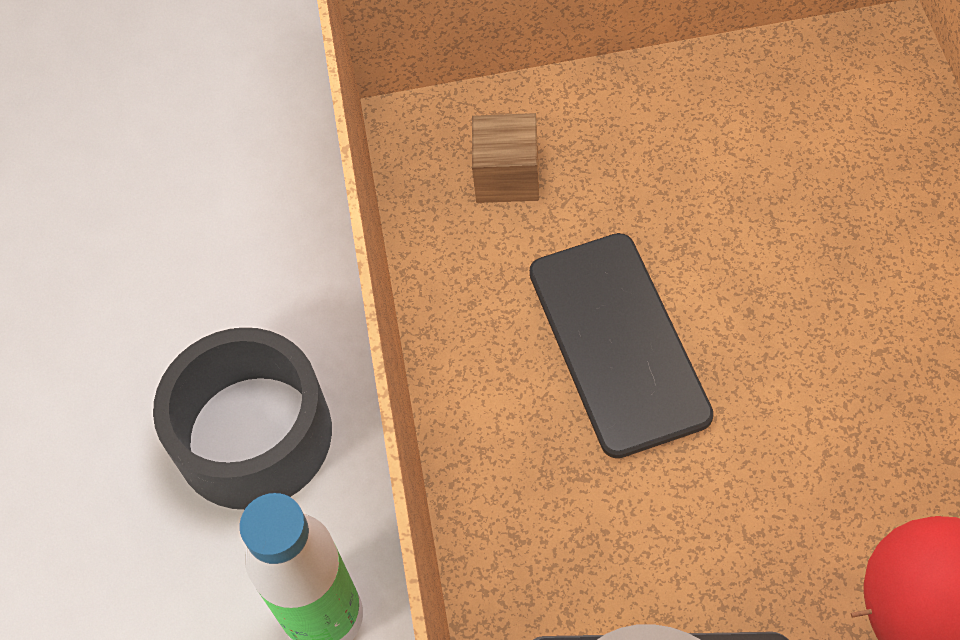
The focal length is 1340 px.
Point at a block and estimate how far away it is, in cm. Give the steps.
Pixel: (505, 158)
Edges: (503, 114), (506, 201)
Size in pixels = √((506 - 503)² + (201 - 114)²) = 87 px
True size ≈ 5.5 cm
Distance = focal length × true size / size in pixels = 1340 × 5.5 / 87 = 84.7 cm
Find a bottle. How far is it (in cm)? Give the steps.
Pixel: (299, 571)
Edges: (258, 592), (338, 551)
Size in pixels = √((338 - 258)² + (592 - 551)²) = 90 px
True size ≈ 4.3 cm
Distance = focal length × true size / size in pixels = 1340 × 4.3 / 90 = 64.0 cm
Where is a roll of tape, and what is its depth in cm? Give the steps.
Pixel: (220, 372)
Edges: (165, 448), (320, 388)
Size in pixels = √((320 - 165)² + (448 - 388)²) = 166 px
True size ≈ 9.2 cm
Distance = focal length × true size / size in pixels = 1340 × 9.2 / 166 = 74.3 cm
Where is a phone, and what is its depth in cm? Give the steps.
Pixel: (620, 346)
Edges: (567, 366), (671, 322)
Size in pixels = √((671 - 567)² + (366 - 322)²) = 113 px
True size ≈ 6.9 cm
Distance = focal length × true size / size in pixels = 1340 × 6.9 / 113 = 81.8 cm
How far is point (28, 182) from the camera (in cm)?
90.1
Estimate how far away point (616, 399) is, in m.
0.780
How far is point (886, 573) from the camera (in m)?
0.662
